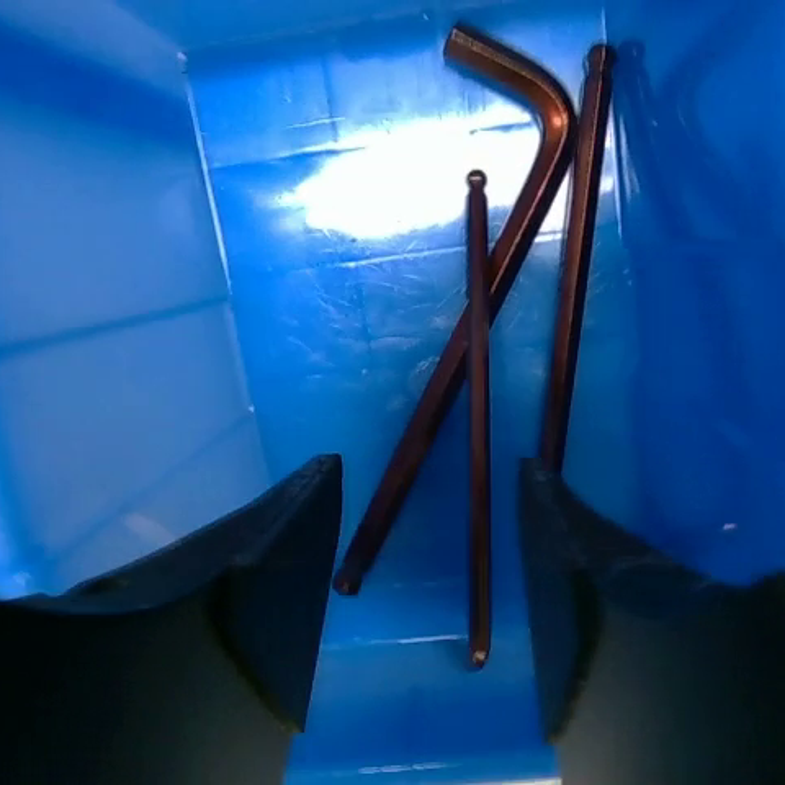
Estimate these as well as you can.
[request] distance gripper fingertips→the hex key near (471, 49)?
[reply] About 11.8 cm
